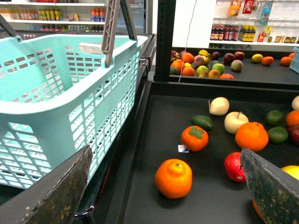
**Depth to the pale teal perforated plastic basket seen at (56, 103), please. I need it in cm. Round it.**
18 centimeters.

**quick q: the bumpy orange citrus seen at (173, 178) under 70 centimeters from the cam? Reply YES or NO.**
YES.

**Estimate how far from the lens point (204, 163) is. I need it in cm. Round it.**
57 centimeters.

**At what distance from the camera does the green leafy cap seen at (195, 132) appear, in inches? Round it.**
24 inches.

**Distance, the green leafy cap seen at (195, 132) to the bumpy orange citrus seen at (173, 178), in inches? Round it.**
8 inches.

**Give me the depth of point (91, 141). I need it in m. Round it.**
0.30 meters.

